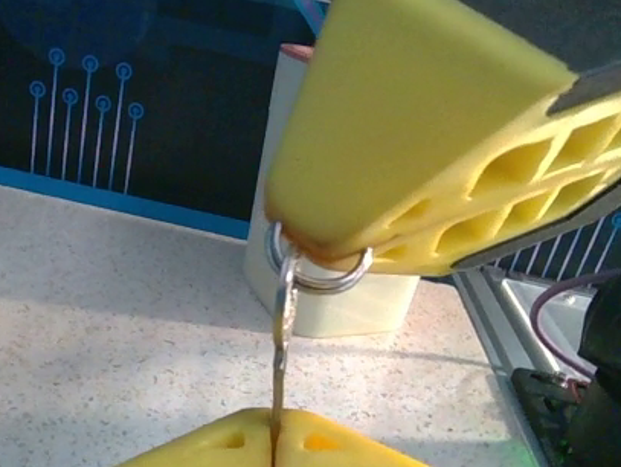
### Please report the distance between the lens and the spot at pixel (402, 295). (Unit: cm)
48.7 cm

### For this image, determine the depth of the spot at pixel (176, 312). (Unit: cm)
45.3 cm

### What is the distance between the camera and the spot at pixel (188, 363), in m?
0.398 m

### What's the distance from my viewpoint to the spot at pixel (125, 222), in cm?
57.6 cm

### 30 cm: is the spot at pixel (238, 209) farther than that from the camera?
yep

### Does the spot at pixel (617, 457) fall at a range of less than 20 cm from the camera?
nope

